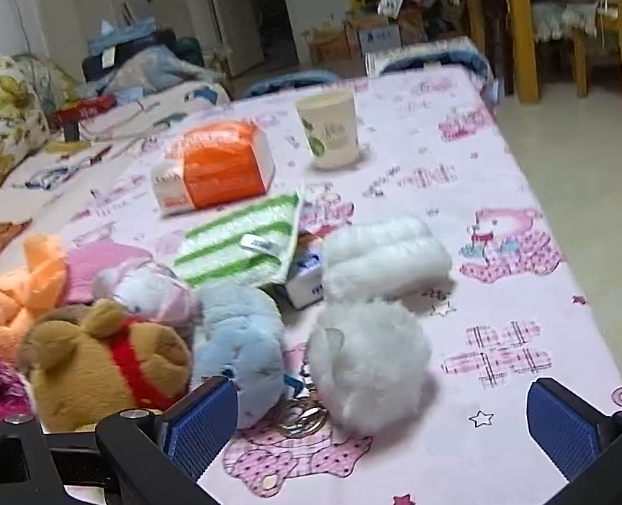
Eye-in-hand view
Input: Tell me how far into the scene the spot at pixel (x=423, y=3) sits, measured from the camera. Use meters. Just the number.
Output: 3.612
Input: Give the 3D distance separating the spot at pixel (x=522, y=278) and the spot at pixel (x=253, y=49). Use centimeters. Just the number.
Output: 478.0
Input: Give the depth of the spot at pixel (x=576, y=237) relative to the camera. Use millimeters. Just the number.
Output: 1059
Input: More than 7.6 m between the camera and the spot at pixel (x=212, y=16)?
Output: No
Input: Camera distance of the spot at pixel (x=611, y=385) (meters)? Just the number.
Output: 0.186
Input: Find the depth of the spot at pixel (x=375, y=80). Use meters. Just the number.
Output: 0.842
